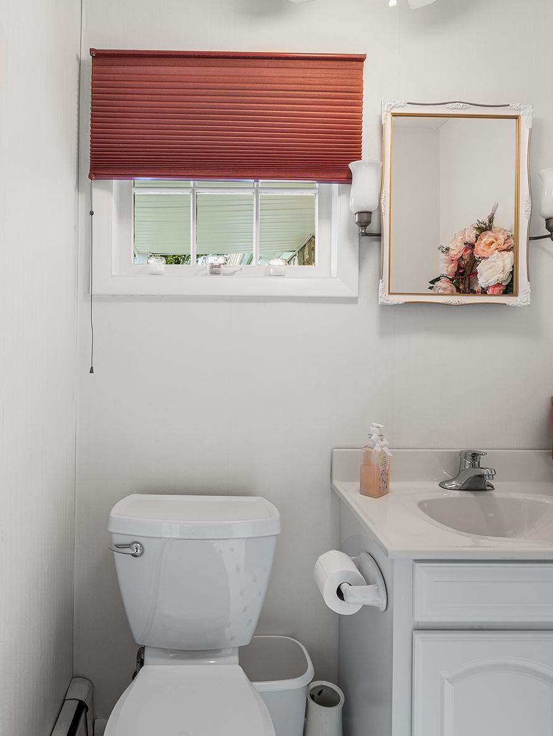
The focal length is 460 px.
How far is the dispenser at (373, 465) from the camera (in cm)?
132.6
